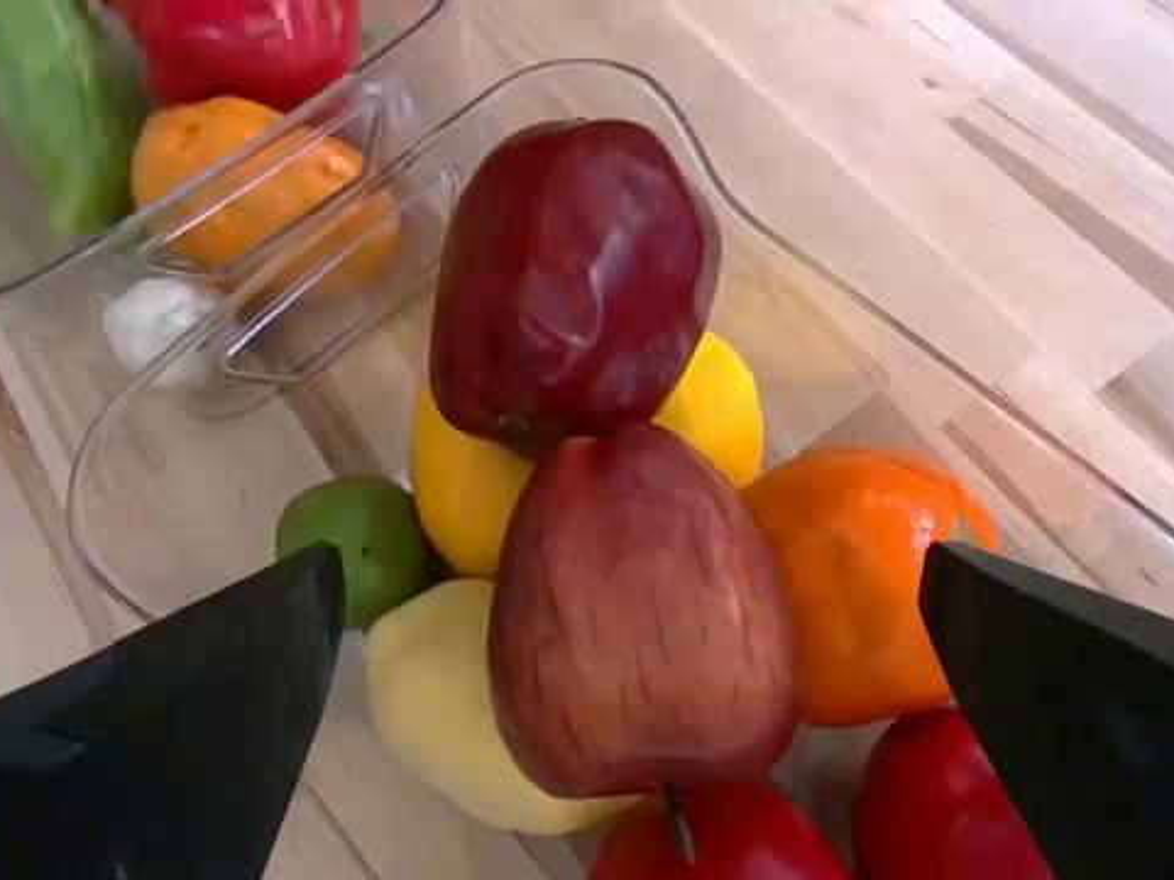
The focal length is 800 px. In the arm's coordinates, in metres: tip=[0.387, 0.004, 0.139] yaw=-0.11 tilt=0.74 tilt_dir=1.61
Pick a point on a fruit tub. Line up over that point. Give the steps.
Fruit tub: at (184, 477)
Going straight down, the gripper lands at: (658, 618)
Error right in the picture: about -0.173 m
Error up in the picture: about 0.070 m
Picture right, in the arm's axes = (cos(yaw), sin(yaw)) = (cos(-0.11), sin(-0.11)) = (0.994, -0.110)
Picture up, in the arm's axes = (-sin(yaw), cos(yaw)) = (0.110, 0.994)
Move = error right * picture right + error up * picture up = -0.173 * (0.994, -0.110) + 0.070 * (0.110, 0.994) = (-0.164, 0.089) m
New position = tip + move = (0.387, 0.004) + (-0.164, 0.089) = (0.223, 0.093) m
Length of the move = sqrt((-0.164)^2 + 0.089^2) = 0.187 m
Lined up to begin with (within 0.02 m)? 0.187 >= 0.02, so no
